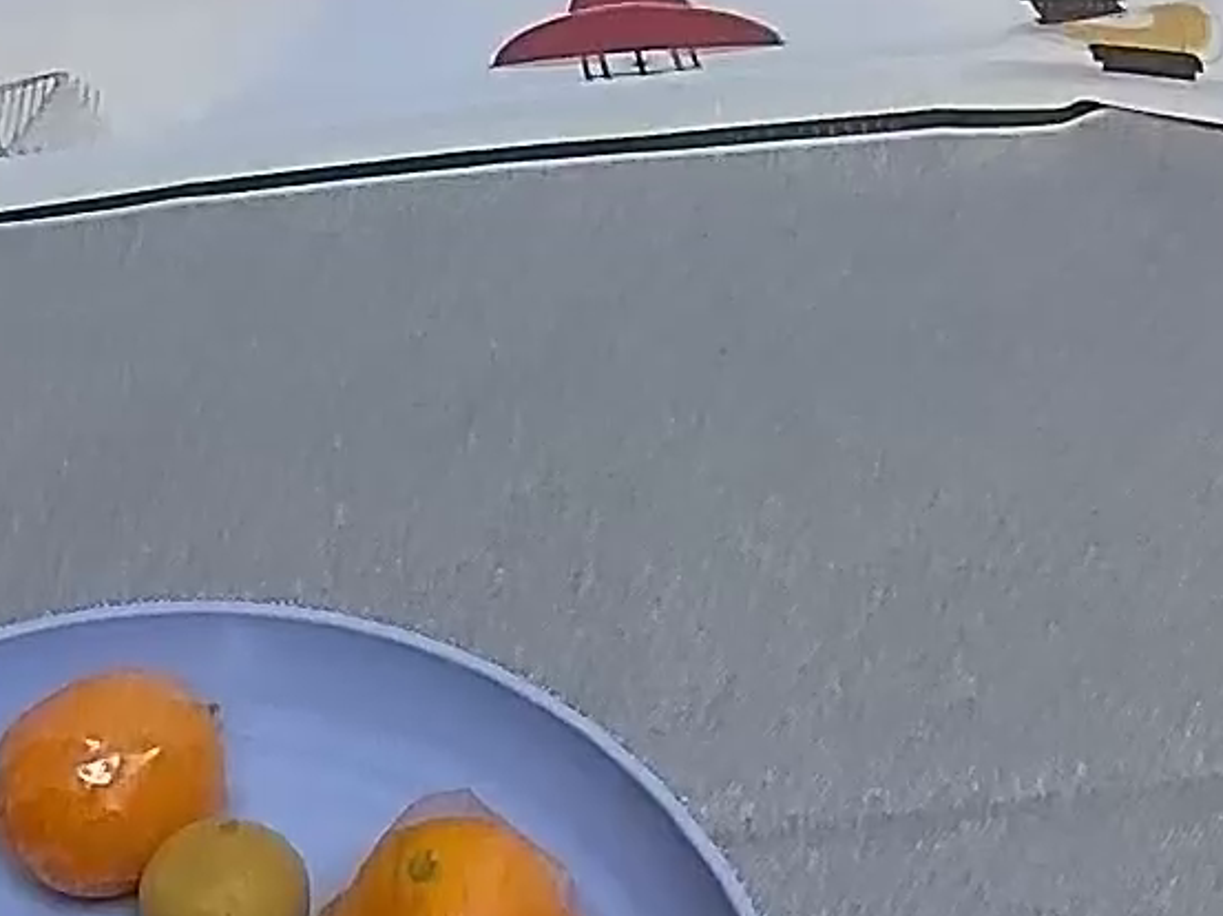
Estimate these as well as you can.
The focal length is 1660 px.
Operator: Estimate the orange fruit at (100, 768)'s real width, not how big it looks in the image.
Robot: 40 millimeters
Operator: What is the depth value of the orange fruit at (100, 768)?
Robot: 259 millimeters
